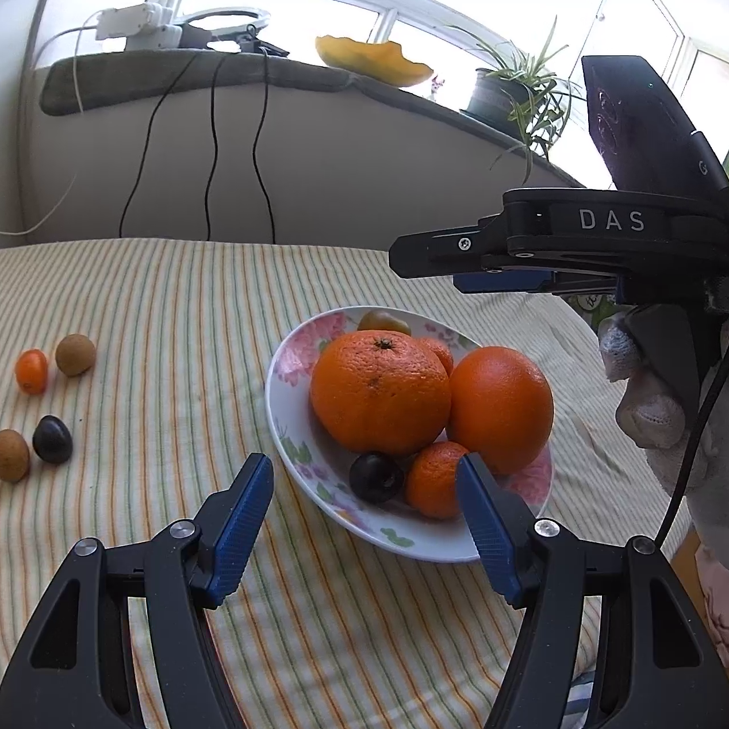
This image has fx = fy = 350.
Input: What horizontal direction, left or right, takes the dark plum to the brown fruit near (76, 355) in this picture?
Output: left
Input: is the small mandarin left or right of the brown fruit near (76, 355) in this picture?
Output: right
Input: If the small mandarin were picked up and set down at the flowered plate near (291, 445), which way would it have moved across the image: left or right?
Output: left
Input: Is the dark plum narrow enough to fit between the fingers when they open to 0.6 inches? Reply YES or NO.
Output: NO
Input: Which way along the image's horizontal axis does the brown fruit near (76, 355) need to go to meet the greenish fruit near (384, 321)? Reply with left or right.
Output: right
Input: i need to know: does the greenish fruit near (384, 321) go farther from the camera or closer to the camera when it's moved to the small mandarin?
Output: closer
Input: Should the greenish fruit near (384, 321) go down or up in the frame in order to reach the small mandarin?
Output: down
